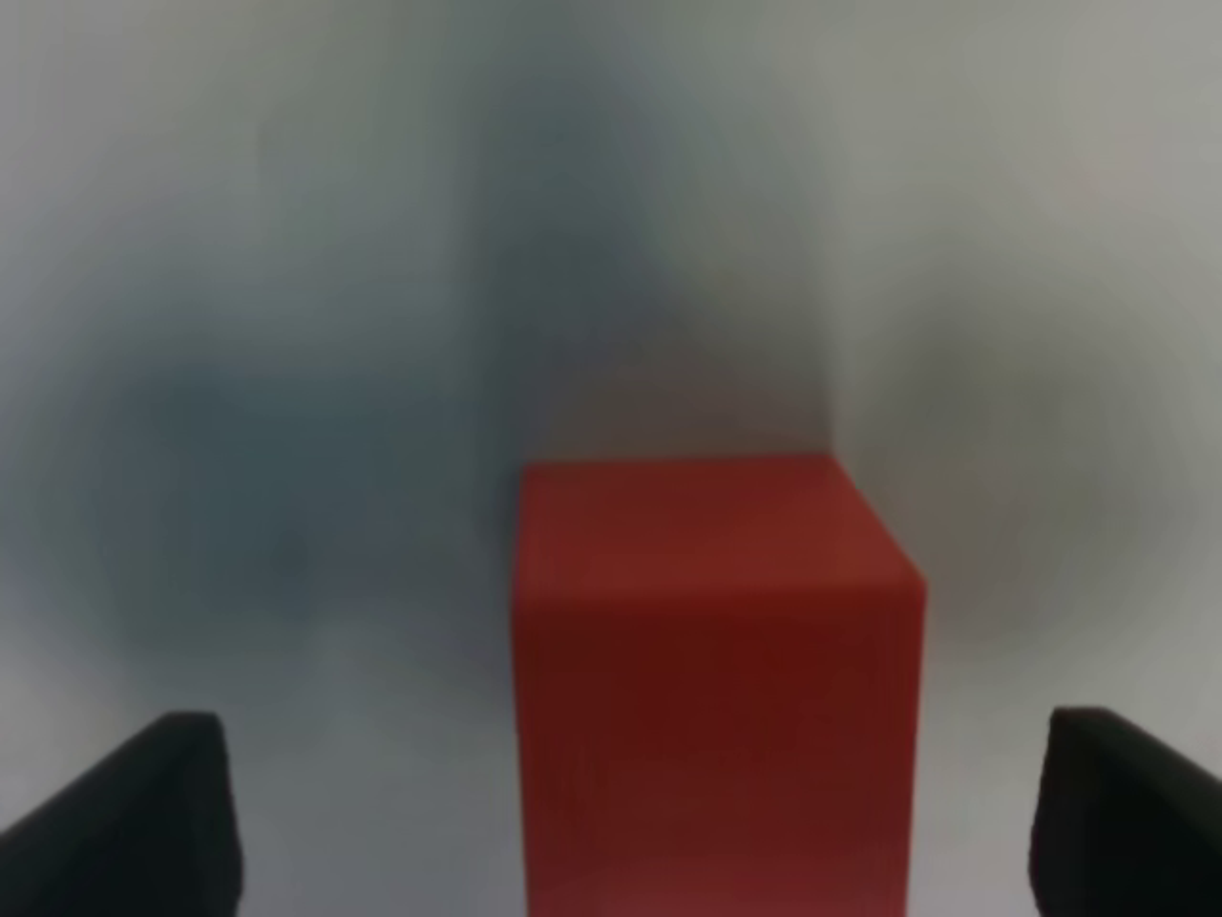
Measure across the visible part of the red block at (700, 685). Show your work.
True size ≈ 4.1 cm
Endpoints: (516, 685), (919, 685)
Apparent size = 919 - 516 = 403 px
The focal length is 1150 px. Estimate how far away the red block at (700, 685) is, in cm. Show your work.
Distance = focal length × true size / apparent size = 1150 × 4.1 / 403 = 11.7 cm
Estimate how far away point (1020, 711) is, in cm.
16.9
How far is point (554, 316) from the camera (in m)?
0.151
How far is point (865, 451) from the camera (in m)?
0.157
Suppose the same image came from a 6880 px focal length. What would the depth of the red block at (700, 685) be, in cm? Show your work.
Distance = focal length × true size / apparent size = 6880 × 4.1 / 403 = 70.0 cm
